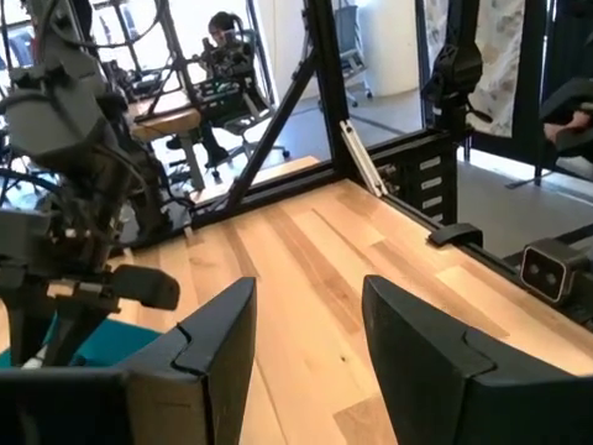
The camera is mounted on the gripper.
Q1. Less than 110 cm between the lens and the point at (137,198)?
A. Yes B. No
A1. A.

Q2. Can you tell how far the point at (27,88) is from the camera?
A. 27.1 cm B. 14.2 cm
A2. A.

Q3. Of the point at (214,308) and the point at (278,361), is the latter farther from the camera?
A. Yes B. No
A3. A.

Q4. Is the point at (451,304) more in the foreground than the point at (581,355)?
A. Yes B. No
A4. B.

